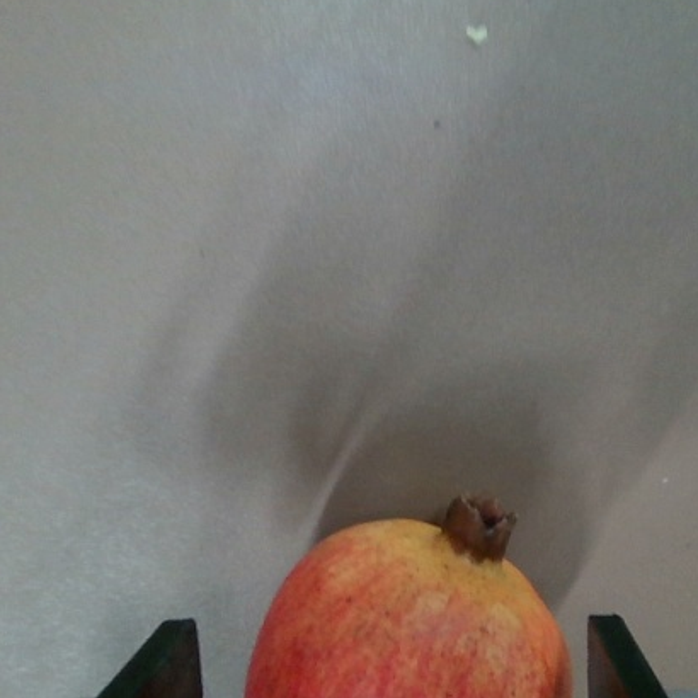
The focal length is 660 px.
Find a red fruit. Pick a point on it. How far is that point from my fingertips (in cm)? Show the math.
Where the fingertips would meet: at (394, 629), depth ≈ 16.4 cm
Red fruit: at (409, 668), depth ≈ 13.6 cm
Ahead = object depth − fingertip depth = 13.6 − 16.4 = -2.8 cm
Right of the fingertips ≈ 0.5 cm
Down from the fingertips ≈ -0.2 cm
Distance = √(ahead² + right² + down²) = √((-2.8)² + 0.5² + (-0.2)²) = 2.9 cm
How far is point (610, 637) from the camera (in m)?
0.135
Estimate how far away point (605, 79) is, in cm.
17.5
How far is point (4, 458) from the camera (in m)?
0.178
